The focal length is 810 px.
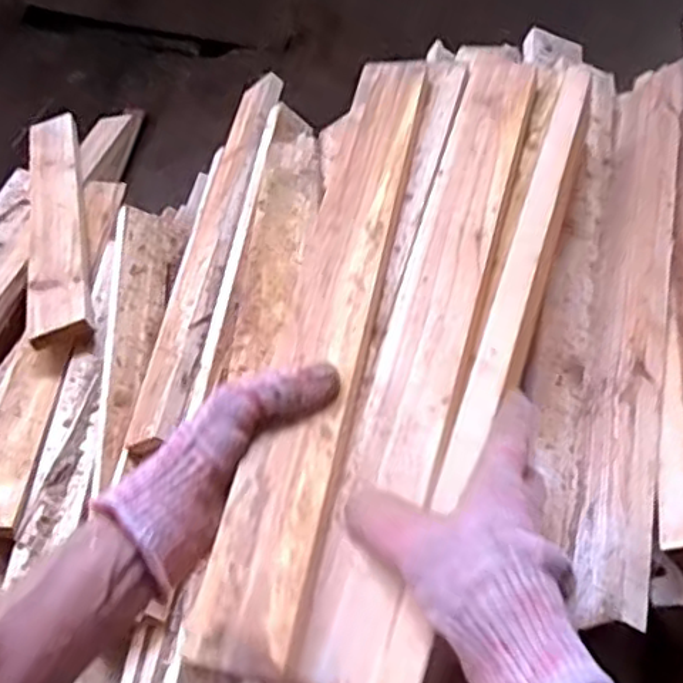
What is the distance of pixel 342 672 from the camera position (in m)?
0.374

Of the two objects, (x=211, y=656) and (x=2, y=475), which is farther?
(x=2, y=475)

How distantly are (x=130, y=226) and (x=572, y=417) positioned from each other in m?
0.529

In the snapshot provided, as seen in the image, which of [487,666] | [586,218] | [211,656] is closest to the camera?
[487,666]

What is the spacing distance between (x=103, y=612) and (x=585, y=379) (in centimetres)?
32.4

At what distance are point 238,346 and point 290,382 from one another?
0.887 feet

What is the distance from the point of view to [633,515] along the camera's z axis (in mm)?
427

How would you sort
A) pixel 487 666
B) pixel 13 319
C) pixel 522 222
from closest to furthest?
pixel 487 666
pixel 522 222
pixel 13 319

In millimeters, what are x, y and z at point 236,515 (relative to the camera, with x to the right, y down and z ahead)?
(-55, 91, 420)

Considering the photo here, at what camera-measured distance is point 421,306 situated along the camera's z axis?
20.14 inches

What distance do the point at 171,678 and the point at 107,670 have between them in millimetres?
77

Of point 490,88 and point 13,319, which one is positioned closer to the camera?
point 490,88

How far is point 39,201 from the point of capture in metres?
1.006

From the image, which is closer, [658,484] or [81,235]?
[658,484]

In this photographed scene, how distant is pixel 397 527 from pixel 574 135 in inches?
13.02

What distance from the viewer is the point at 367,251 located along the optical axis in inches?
20.74

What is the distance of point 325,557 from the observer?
41.6 centimetres

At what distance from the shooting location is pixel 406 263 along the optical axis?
1.766 feet

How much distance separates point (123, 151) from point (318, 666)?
1.840 m

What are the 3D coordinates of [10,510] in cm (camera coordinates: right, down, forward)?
(-29.7, 15.1, 71.6)

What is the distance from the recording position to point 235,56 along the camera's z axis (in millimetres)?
2325

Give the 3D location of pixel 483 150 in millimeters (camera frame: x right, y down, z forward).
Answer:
(105, -141, 600)

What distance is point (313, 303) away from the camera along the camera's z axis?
19.89 inches
